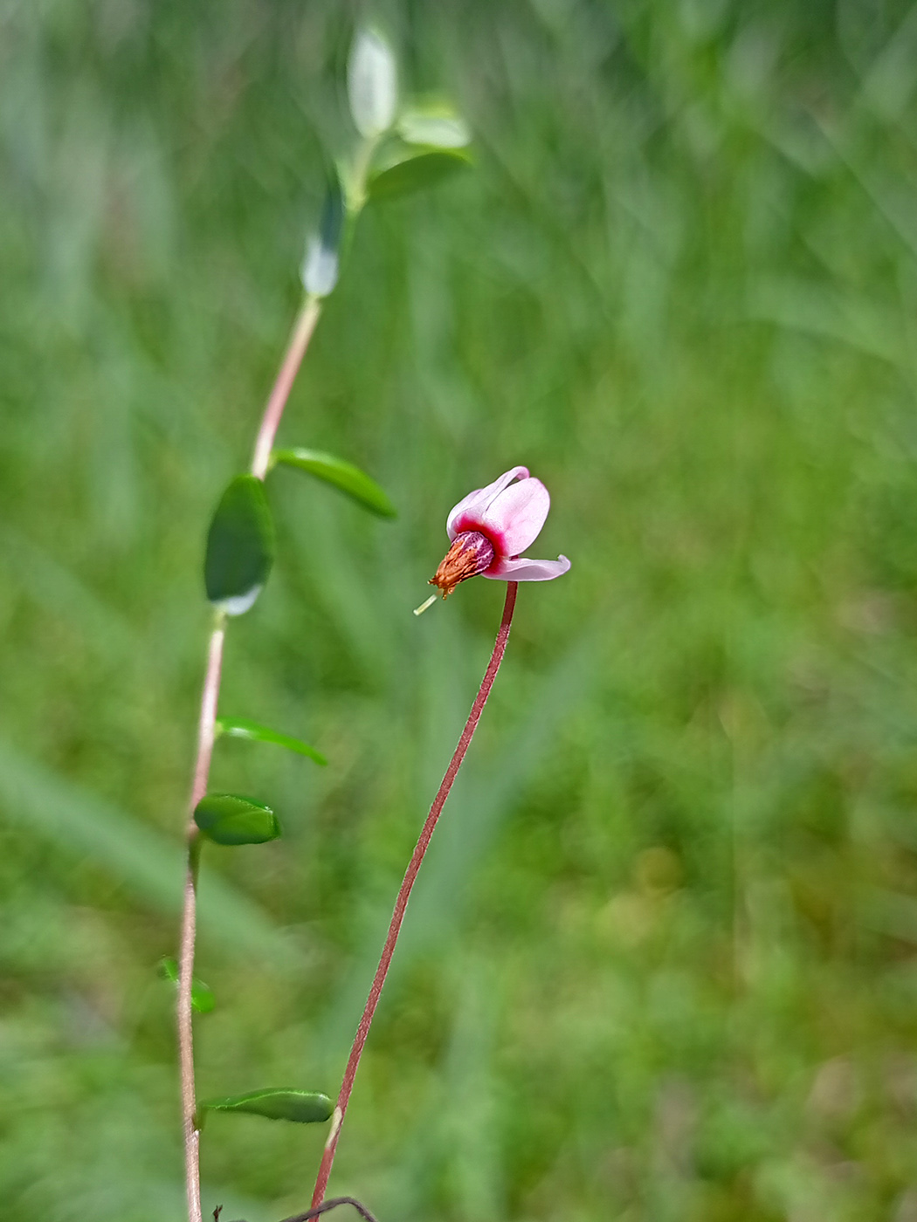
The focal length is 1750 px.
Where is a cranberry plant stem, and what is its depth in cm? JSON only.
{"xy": [405, 895], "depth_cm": 12.6}
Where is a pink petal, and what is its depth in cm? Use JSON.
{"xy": [527, 570], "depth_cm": 13.1}
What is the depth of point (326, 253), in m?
0.17
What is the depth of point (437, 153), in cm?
17.1
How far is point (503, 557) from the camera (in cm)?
13.6
